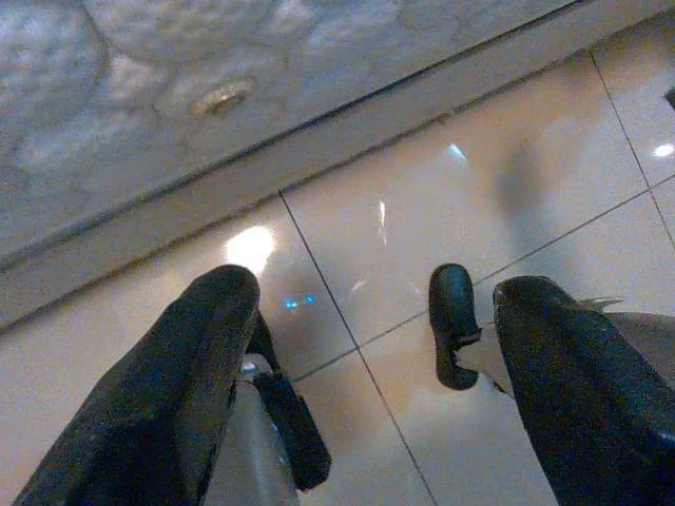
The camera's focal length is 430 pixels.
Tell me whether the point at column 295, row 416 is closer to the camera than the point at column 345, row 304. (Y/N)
Y

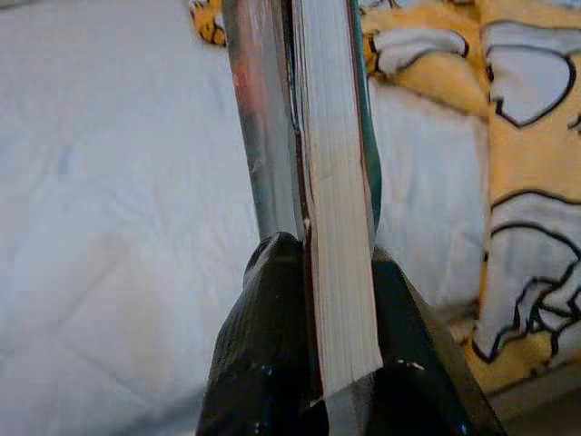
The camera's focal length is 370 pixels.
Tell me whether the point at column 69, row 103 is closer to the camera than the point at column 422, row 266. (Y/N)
N

